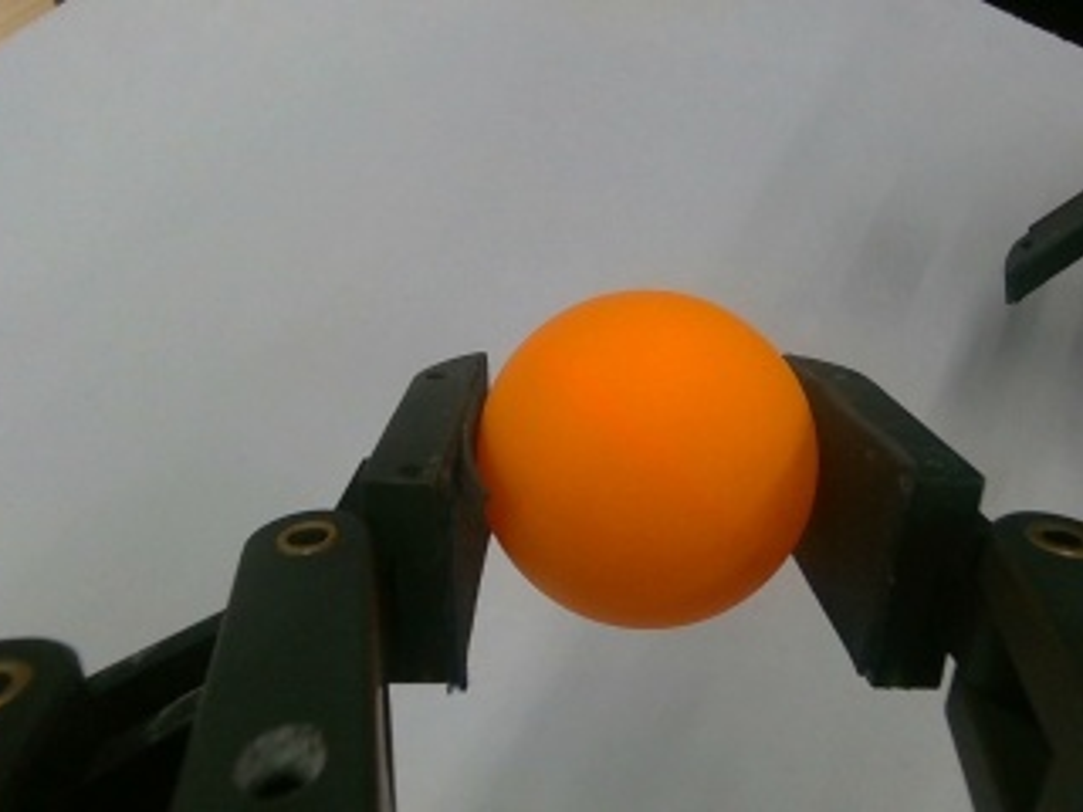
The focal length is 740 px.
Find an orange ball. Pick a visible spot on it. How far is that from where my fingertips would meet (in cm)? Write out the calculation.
Where the fingertips would meet: pixel (625, 448), depth ≈ 11.2 cm
Orange ball: pixel (644, 424), depth ≈ 8.0 cm
Forward = object depth - fingertip depth = 8.0 - 11.2 = -3.2 cm
Right of the fingertips ≈ -0.1 cm
Down from the fingertips ≈ -0.4 cm
Distance = √(forward² + right² + down²) = √((-3.2)² + (-0.1)² + (-0.4)²) = 3.2 cm
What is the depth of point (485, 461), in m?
0.09
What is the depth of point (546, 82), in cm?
30.9
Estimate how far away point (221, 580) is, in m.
0.21
